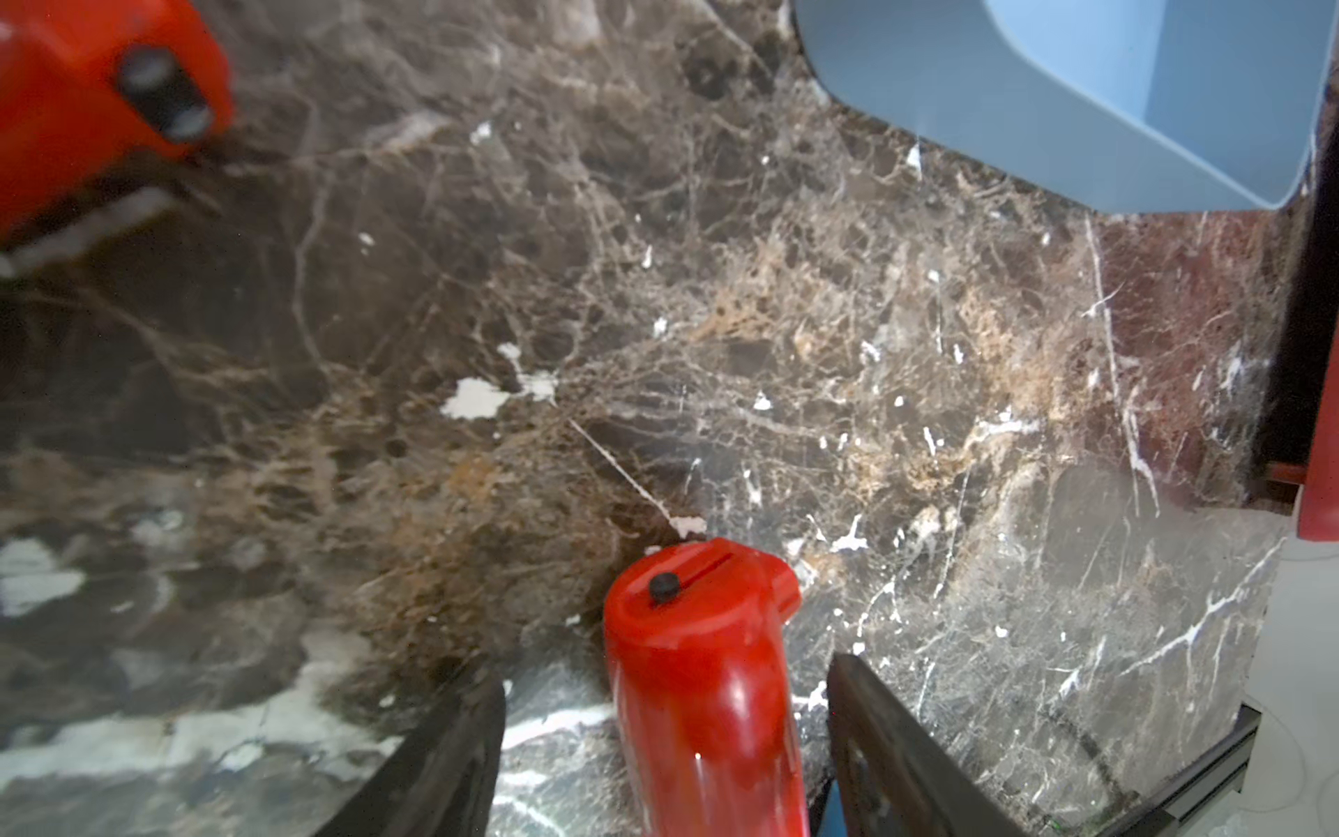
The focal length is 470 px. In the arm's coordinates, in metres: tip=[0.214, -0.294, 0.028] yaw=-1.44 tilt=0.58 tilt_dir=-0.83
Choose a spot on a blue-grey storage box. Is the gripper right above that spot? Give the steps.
Blue-grey storage box: pixel (1151, 106)
Where the gripper would land: (627, 634)
Error right in the picture ≈ 0.211 m
Error up in the picture ≈ 0.147 m
Picture right, in the arm's axes = (cos(yaw), sin(yaw)) = (cos(-1.44), sin(-1.44)) = (0.130, -0.991)
Picture up, in the arm's axes = (-sin(yaw), cos(yaw)) = (0.991, 0.130)
Move = error right * picture right + error up * picture up = 0.211 * (0.130, -0.991) + 0.147 * (0.991, 0.130) = (0.173, -0.190) m
Goal = tip + move = (0.214, -0.294) + (0.173, -0.190) = (0.387, -0.484) m
Length of the move = sqrt(0.173^2 + (-0.190)^2) = 0.257 m
Lined up (within 0.02 m)? 0.257 >= 0.02, so no
